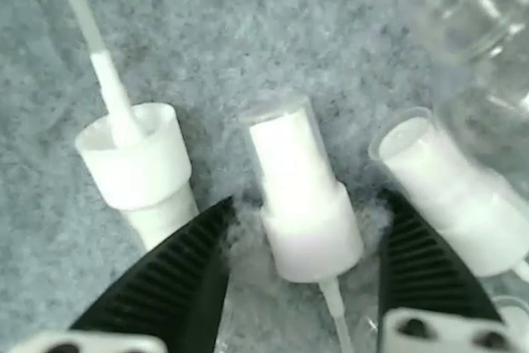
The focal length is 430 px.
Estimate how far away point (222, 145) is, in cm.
11.3
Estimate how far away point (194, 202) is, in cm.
11.4
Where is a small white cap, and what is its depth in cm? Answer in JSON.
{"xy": [142, 178], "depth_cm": 9.5}
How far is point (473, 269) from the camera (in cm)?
10.6
